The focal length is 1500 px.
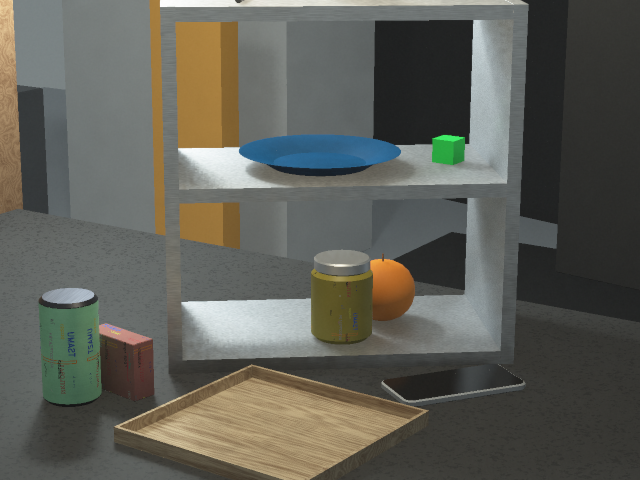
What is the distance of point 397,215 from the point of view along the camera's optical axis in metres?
5.36

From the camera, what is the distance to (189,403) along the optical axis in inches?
66.14

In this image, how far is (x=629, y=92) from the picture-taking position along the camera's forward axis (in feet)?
5.71

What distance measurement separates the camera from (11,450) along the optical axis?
1.57 meters

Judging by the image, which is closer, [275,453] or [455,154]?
[275,453]

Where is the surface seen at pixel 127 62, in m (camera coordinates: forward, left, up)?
(4.665, 0.598, 0.551)

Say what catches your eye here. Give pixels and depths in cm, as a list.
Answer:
- can (70,347): 166.3 cm
- plate (319,153): 190.4 cm

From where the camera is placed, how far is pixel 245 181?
5.808 feet

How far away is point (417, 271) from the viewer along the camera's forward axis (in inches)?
126.16

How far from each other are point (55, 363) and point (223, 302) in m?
0.38

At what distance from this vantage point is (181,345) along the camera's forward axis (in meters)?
1.78

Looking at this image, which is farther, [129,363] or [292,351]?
[292,351]

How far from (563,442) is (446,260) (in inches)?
66.90

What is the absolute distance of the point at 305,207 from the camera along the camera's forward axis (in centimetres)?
455.0

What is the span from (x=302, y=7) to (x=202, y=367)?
1.453 feet

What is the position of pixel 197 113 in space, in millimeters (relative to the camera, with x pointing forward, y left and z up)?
(3673, 300, 309)

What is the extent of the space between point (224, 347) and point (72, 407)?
0.737ft

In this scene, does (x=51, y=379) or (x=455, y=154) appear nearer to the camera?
(x=51, y=379)
